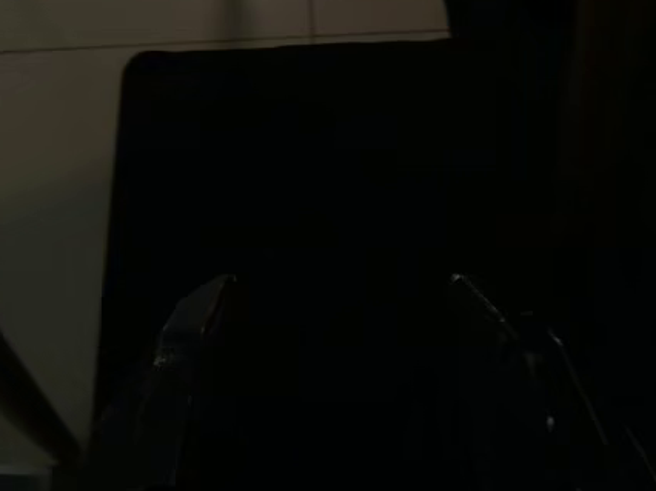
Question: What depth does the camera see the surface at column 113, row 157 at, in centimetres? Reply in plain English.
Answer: The depth of the surface at column 113, row 157 is 75.4 centimetres.

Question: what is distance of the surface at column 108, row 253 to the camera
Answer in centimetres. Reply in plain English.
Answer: The depth of the surface at column 108, row 253 is 70.5 centimetres.

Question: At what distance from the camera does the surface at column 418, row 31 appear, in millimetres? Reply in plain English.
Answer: Seen from the camera, the surface at column 418, row 31 lies at a depth of 825 millimetres.

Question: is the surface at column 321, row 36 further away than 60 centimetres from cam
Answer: yes

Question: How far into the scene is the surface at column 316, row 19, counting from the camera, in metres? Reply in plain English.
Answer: The camera is separated from the surface at column 316, row 19 by 0.830 metres.

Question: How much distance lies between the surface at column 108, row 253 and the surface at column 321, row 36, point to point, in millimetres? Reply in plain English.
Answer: The surface at column 108, row 253 and the surface at column 321, row 36 are 398 millimetres apart.

